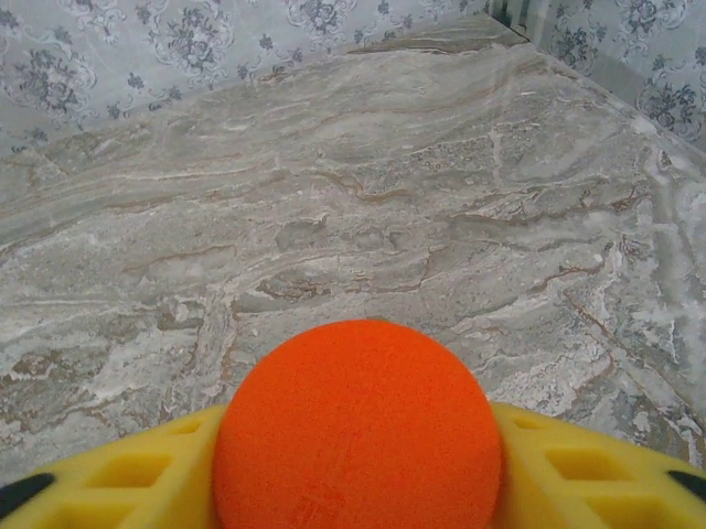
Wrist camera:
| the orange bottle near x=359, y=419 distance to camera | 75 mm |
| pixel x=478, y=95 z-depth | 327 mm |
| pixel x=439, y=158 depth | 287 mm |
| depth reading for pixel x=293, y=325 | 220 mm |
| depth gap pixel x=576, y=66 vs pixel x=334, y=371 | 335 mm |
